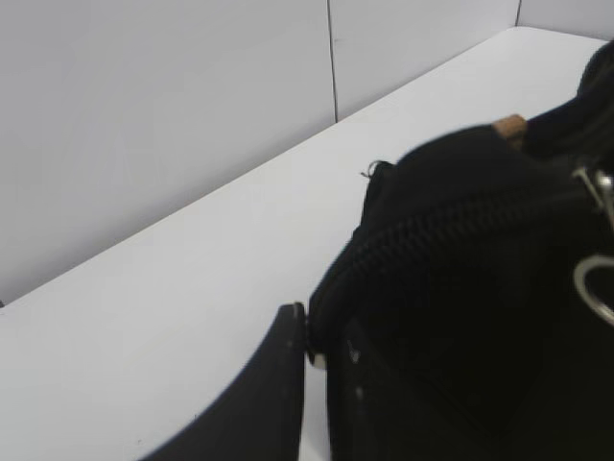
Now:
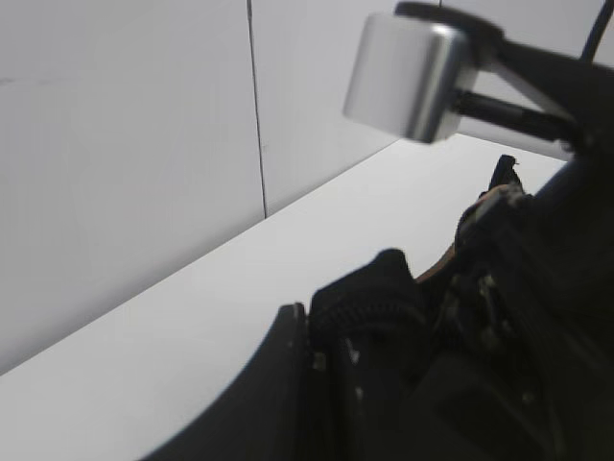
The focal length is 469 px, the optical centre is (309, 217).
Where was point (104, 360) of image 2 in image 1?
[180, 260]
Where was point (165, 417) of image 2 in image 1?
[241, 313]
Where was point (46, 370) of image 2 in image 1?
[126, 267]
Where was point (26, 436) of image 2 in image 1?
[108, 325]
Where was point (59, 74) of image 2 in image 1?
out of view
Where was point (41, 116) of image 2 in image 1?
out of view
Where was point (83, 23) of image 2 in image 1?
out of view
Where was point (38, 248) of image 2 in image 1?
[114, 146]
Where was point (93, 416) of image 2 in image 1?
[171, 309]
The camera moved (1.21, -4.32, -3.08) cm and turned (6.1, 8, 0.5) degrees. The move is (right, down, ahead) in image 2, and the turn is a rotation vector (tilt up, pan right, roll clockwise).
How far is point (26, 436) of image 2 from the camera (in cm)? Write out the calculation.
Same point in image 1: (108, 325)
Lens distortion: small
With the camera's turn undone = (108, 325) rotated by (-6.1, -8, -0.5) degrees = (18, 392)
Shift in y = 392 − 436 = -44 px
Pixels from centre = 392 − 217 = 175 px
Depth = (focal length × move down − pixels from centre × move ahead) ÷ shift = (469 × (-4.32) − 175 × (-3.08)) ÷ (-44) = (-2026.08 − (-539)) ÷ (-44) = -1487.08 ÷ (-44) = 33.8 cm
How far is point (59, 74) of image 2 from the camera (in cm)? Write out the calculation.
Same point in image 1: out of view, so can't triangulate
Estimated depth ≈ 37.5 cm
